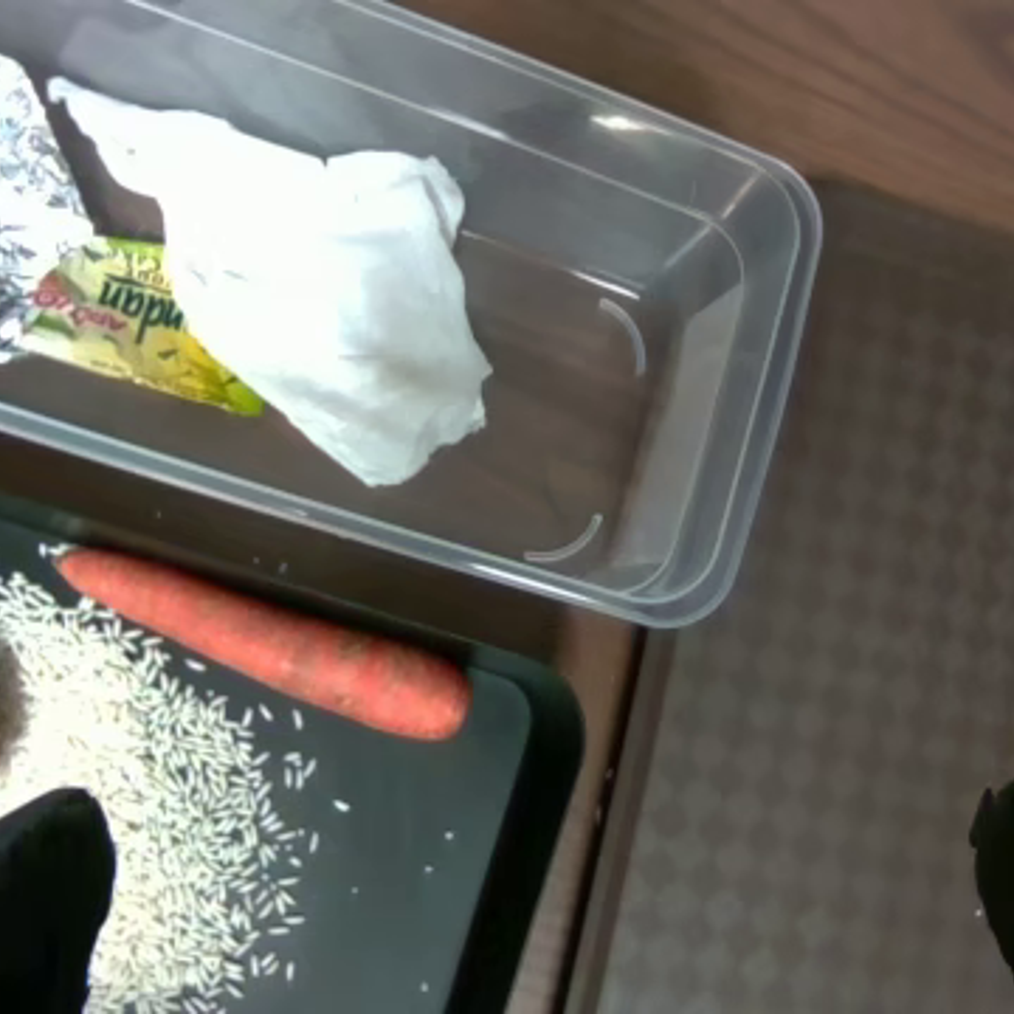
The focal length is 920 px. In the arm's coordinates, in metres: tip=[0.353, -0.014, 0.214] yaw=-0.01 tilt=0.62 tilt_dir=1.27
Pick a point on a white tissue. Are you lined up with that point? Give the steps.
White tissue: pixel (330, 283)
Where the gripper would land if it went straight down: (418, 696)
Gap right in the image ≈ -0.032 m
Gap up in the image ≈ 0.130 m
Image right, in the arm's axes = (cos(yaw), sin(yaw)) = (cos(-0.01), sin(-0.01)) = (1.000, -0.010)
Image up, in the arm's axes = (-sin(yaw), cos(yaw)) = (0.010, 1.000)
Move = gap right × image right + gap up × image up = -0.032 × (1.000, -0.010) + 0.130 × (0.010, 1.000) = (-0.031, 0.130) m
Target = tip + move = (0.353, -0.014) + (-0.031, 0.130) = (0.322, 0.116) m
Distance to move = √((-0.031)² + 0.130²) = 0.134 m
Lined up (within 0.02 m)? 0.134 ≥ 0.02, so no
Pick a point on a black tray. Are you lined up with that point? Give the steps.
Black tray: pixel (483, 843)
Where the gripper would land if it went straight down: (418, 696)
Gap right in the image ≈ 0.025 m
Gap up in the image ≈ -0.051 m
Image right, in the arm's axes = (cos(yaw), sin(yaw)) = (cos(-0.01), sin(-0.01)) = (1.000, -0.010)
Image up, in the arm's axes = (-sin(yaw), cos(yaw)) = (0.010, 1.000)
Move = gap right × image right + gap up × image up = 0.025 × (1.000, -0.010) + (-0.051) × (0.010, 1.000) = (0.024, -0.051) m
Target = tip + move = (0.353, -0.014) + (0.024, -0.051) = (0.377, -0.065) m
Distance to move = √(0.024² + (-0.051)²) = 0.056 m
Lined up (within 0.02 m)? 0.056 ≥ 0.02, so no
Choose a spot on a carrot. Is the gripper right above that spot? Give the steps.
Carrot: pixel (274, 646)
Where the gripper would land if it went straight down: (418, 696)
Gap right in the image ≈ -0.045 m
Gap up in the image ≈ 0.016 m
Image right, in the arm's axes = (cos(yaw), sin(yaw)) = (cos(-0.01), sin(-0.01)) = (1.000, -0.010)
Image up, in the arm's axes = (-sin(yaw), cos(yaw)) = (0.010, 1.000)
Move = gap right × image right + gap up × image up = -0.045 × (1.000, -0.010) + 0.016 × (0.010, 1.000) = (-0.045, 0.016) m
Target = tip + move = (0.353, -0.014) + (-0.045, 0.016) = (0.308, 0.002) m
Distance to move = √((-0.045)² + 0.016²) = 0.048 m
Lined up (within 0.02 m)? 0.048 ≥ 0.02, so no
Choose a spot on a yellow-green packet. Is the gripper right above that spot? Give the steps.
Yellow-green packet: pixel (147, 305)
Where the gripper would land if it went straight down: (418, 696)
Gap right in the image ≈ -0.091 m
Gap up in the image ≈ 0.125 m
Image right, in the arm's axes = (cos(yaw), sin(yaw)) = (cos(-0.01), sin(-0.01)) = (1.000, -0.010)
Image up, in the arm's axes = (-sin(yaw), cos(yaw)) = (0.010, 1.000)
Move = gap right × image right + gap up × image up = -0.091 × (1.000, -0.010) + 0.125 × (0.010, 1.000) = (-0.090, 0.126) m
Target = tip + move = (0.353, -0.014) + (-0.090, 0.126) = (0.263, 0.112) m
Distance to move = √((-0.090)² + 0.126²) = 0.155 m
Lined up (within 0.02 m)? 0.155 ≥ 0.02, so no
